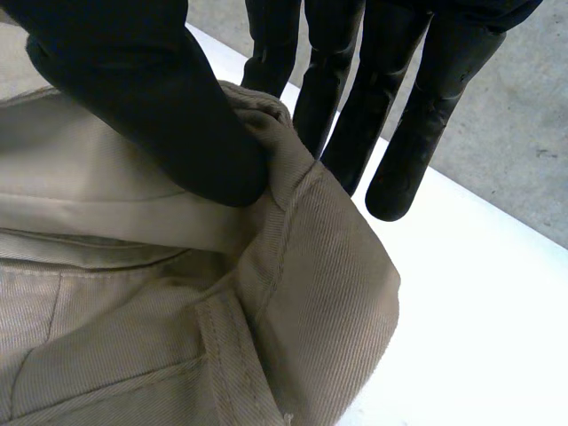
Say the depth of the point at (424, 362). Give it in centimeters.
Around 21.1 centimeters.

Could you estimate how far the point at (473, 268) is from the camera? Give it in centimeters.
35.2 centimeters, roughly.

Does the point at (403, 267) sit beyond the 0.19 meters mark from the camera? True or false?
True.

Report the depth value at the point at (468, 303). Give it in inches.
I'd estimate 11.5 inches.

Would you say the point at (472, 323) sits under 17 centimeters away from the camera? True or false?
False.

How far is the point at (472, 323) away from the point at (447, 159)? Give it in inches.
15.8 inches or so.

